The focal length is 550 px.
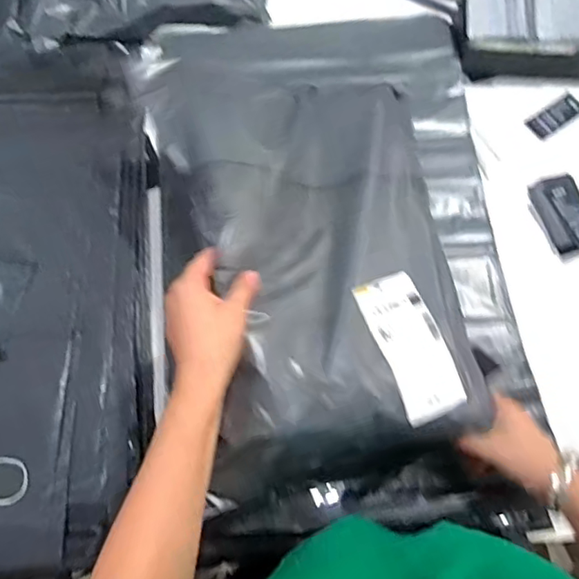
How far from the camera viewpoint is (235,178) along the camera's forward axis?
1.751 feet

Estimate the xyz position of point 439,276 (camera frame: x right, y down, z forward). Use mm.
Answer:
(154, -18, 598)

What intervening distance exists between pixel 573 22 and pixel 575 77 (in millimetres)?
75

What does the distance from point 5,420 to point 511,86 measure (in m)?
0.798

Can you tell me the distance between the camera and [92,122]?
74.0 cm

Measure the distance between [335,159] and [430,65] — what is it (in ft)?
0.852

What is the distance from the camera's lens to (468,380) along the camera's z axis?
0.569 m

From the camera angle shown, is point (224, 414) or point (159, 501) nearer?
point (159, 501)

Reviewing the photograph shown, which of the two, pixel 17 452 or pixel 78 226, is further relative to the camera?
pixel 78 226

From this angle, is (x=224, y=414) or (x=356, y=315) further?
(x=356, y=315)

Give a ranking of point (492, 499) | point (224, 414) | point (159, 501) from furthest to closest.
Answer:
point (492, 499), point (224, 414), point (159, 501)

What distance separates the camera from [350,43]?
803mm

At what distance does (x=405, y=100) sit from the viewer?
0.716 meters

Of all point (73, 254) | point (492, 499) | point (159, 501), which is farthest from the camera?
point (73, 254)

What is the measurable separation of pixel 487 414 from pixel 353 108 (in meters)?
0.372

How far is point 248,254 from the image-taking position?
1.658 ft

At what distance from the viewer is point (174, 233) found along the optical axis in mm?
711

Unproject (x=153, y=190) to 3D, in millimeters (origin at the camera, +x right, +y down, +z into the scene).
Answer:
(-191, -140, 731)

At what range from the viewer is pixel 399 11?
31.97 inches

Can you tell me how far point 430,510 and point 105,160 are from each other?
585 millimetres

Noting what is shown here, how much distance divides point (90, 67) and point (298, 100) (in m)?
0.336

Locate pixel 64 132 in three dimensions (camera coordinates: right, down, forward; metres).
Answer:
(-0.324, -0.227, 0.738)

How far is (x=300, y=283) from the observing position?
0.538 meters
